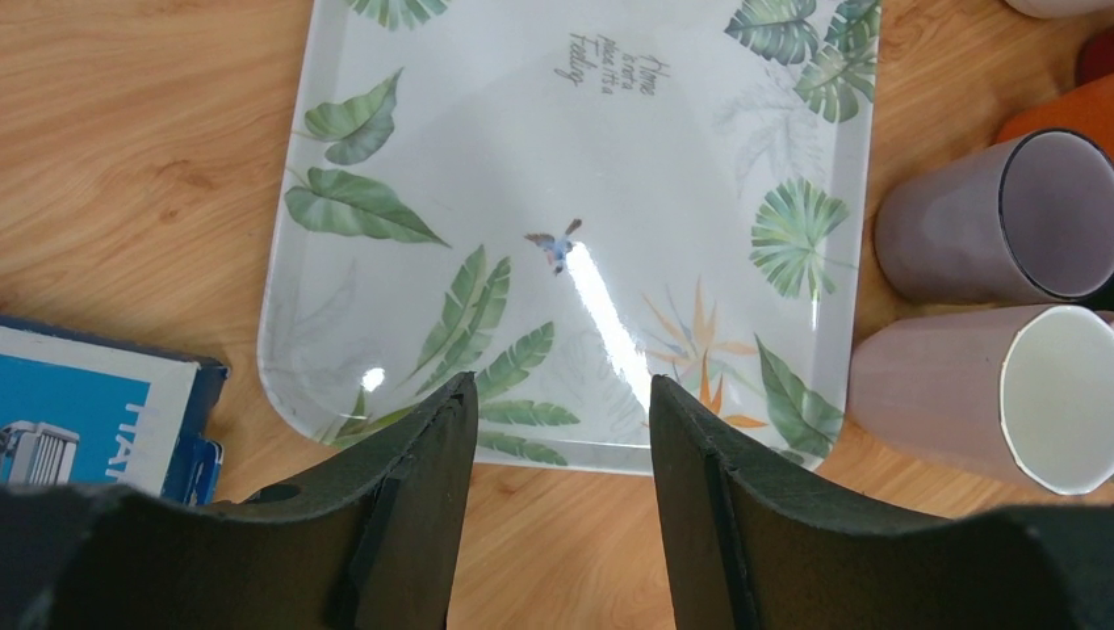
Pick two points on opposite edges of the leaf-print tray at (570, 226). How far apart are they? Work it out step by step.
Real span ≈ 31.1 cm
Edge pixels: (281, 196), (859, 246)
Span in pixels = √((859 - 281)² + (246 - 196)²) = 580 px
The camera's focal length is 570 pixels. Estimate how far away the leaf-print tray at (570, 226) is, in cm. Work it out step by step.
Distance = focal length · real span / span in pixels = 570 · 31.1 / 580 = 30.6 cm
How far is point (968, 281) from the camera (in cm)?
30.4
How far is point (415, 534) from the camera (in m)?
0.08
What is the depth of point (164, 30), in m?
0.26
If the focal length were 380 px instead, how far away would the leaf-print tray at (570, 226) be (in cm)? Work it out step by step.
Distance = focal length · real span / span in pixels = 380 · 31.1 / 580 = 20.4 cm
